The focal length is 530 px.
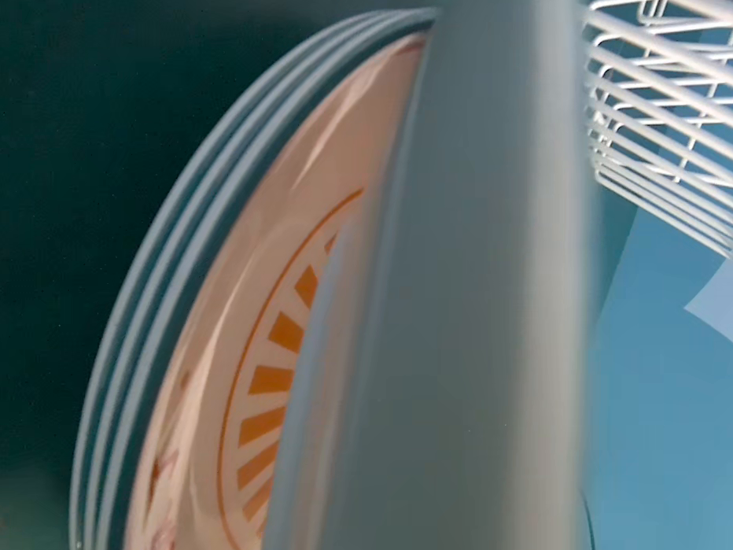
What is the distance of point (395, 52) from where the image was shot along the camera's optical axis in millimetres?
105

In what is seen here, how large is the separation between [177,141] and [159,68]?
0.047 feet

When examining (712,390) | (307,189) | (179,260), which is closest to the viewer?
(179,260)

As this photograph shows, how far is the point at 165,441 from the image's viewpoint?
0.09 meters

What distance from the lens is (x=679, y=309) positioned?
0.69m

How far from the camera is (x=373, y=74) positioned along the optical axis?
0.10 meters

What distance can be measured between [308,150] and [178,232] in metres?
0.03

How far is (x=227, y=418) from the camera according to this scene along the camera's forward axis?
113 millimetres

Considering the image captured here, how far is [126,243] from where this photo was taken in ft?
0.35

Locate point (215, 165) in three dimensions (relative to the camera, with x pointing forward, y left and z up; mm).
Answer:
(88, 26, 17)

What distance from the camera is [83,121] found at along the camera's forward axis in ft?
0.30

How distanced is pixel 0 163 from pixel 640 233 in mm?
747

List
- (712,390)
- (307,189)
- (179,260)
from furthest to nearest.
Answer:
1. (712,390)
2. (307,189)
3. (179,260)

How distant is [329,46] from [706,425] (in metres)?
0.73

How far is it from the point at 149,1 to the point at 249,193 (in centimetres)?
4.3

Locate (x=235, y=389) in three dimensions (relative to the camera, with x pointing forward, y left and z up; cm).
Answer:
(11.3, 2.9, -2.4)

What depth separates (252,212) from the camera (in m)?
0.09

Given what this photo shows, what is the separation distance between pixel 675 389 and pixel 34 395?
743mm

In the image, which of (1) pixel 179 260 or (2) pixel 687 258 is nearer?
(1) pixel 179 260

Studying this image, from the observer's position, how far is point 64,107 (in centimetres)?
8.8

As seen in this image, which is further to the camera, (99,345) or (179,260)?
(99,345)

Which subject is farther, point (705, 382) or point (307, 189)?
point (705, 382)

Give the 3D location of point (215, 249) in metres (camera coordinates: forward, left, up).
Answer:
(0.082, 0.025, 0.004)
